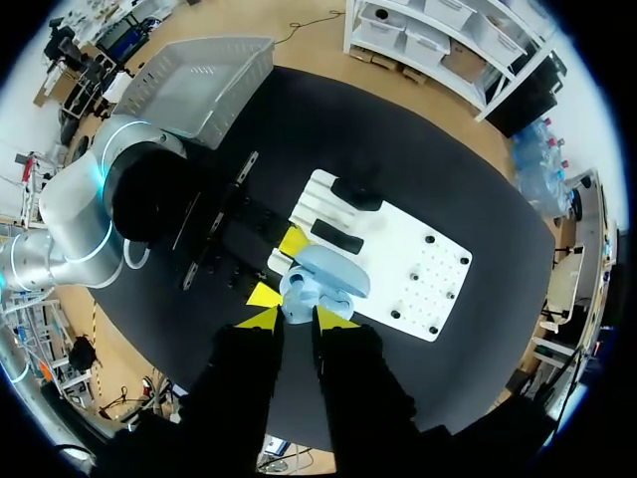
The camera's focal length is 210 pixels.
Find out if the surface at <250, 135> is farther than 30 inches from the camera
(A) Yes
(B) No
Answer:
(B) No
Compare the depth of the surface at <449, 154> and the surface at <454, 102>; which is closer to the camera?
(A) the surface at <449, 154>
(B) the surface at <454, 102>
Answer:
(A) the surface at <449, 154>
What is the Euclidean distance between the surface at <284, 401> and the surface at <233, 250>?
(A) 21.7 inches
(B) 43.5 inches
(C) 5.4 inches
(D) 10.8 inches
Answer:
(D) 10.8 inches
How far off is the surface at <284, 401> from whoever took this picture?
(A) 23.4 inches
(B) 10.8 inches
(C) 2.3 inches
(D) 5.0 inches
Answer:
(B) 10.8 inches
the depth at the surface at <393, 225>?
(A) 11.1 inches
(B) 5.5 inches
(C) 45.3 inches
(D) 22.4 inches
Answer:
(A) 11.1 inches
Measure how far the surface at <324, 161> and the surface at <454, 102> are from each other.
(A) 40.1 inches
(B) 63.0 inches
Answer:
(B) 63.0 inches
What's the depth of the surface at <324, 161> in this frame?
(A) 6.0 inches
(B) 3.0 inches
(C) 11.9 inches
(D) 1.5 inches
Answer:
(C) 11.9 inches
